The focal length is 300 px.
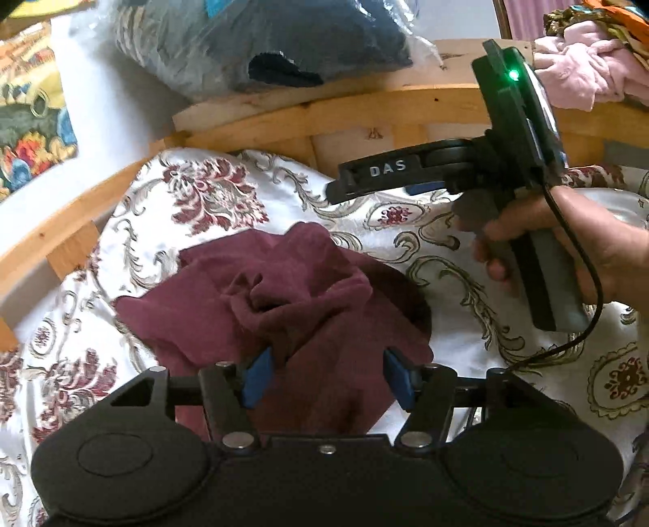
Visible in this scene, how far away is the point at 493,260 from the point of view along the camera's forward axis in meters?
0.196

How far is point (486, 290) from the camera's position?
23.3 cm

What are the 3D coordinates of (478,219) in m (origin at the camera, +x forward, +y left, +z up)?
(0.200, -0.110, 0.043)

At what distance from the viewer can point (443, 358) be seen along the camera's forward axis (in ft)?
0.735

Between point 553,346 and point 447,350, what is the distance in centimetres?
9.3

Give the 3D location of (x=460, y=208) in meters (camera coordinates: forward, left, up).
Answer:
(0.212, -0.101, 0.053)

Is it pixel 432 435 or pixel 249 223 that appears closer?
pixel 432 435

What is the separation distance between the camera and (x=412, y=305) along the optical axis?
0.815ft

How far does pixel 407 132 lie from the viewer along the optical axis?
1.277ft

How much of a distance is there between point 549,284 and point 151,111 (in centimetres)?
81.4

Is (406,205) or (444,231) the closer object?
(444,231)

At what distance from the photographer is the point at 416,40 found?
0.253 meters

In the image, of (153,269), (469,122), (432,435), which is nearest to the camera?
(432,435)

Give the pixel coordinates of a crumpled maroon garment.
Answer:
(280, 296)

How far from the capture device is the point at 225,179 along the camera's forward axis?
0.463m

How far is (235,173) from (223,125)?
0.137m

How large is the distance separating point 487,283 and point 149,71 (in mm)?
672

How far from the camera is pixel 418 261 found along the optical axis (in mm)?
270
